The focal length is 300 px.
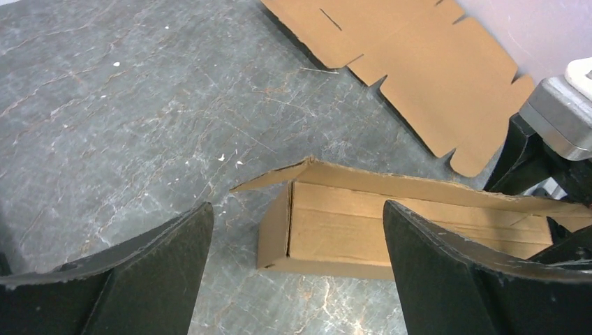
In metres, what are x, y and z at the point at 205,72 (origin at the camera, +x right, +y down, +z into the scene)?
(-0.145, -0.146, 0.457)

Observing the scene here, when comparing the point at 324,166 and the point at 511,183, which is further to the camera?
the point at 511,183

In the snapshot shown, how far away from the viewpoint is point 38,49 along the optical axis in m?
0.402

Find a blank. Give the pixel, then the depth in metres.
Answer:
(419, 63), 0.581 metres

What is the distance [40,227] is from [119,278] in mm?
365

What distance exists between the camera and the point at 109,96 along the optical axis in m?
0.407

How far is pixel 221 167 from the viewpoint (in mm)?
414

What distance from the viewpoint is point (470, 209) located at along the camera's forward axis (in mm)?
268

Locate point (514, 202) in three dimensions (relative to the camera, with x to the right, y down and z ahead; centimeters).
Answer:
(18.3, 2.9, 25.5)

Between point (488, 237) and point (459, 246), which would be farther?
point (488, 237)

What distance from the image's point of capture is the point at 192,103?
1.425ft

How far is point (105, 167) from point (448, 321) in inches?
16.21

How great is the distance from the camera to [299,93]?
0.488m

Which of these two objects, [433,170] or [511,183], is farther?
[433,170]

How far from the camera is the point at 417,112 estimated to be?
1.754 feet

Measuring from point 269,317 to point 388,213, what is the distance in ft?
0.959

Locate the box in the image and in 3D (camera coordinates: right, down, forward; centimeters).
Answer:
(342, 227), at (3.2, 4.6, 23.5)

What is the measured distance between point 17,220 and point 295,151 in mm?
341

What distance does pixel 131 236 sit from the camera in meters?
0.357
